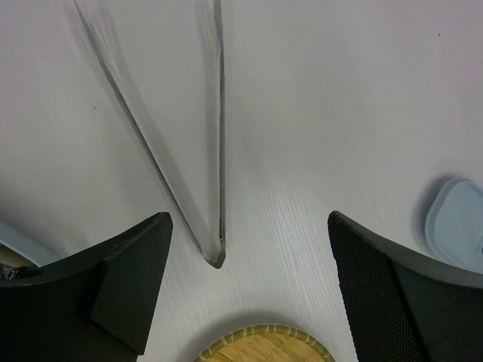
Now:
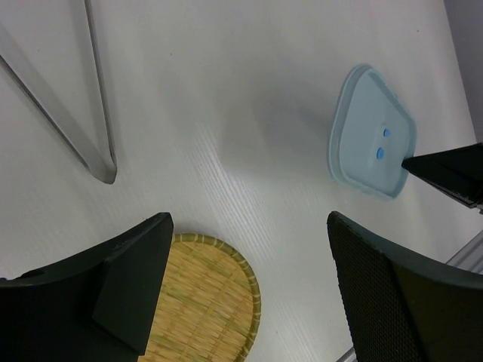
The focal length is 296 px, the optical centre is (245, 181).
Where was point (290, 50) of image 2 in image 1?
[398, 146]
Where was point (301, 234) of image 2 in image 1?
hidden
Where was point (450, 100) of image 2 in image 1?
out of view
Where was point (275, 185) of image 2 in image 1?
hidden
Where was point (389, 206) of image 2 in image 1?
out of view
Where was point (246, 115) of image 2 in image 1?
[349, 208]
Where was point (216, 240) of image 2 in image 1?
[308, 336]
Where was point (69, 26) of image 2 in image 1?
[204, 126]
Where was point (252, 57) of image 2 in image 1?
[359, 153]
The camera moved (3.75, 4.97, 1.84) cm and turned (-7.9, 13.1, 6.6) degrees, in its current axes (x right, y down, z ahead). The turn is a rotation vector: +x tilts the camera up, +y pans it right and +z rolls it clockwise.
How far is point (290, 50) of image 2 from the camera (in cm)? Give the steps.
Same point in image 1: (398, 146)
Lens distortion: small
With the camera's turn undone = (398, 146) rotated by (7.9, -13.1, -6.6) degrees = (316, 96)
Shift in y = 96 - 50 = 46 px
Pixels from centre = 96 - 181 = -85 px
Depth = (focal length * move down - pixels from centre * move ahead) / shift = (296 * 4.97 - (-85) * 1.84) / 46 = (1471.12 - (-156.4)) / 46 = 1627.52 / 46 = 35.4 cm
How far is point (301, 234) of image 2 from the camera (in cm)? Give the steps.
Same point in image 1: hidden, so can't triangulate
Estimated depth: about 37.0 cm
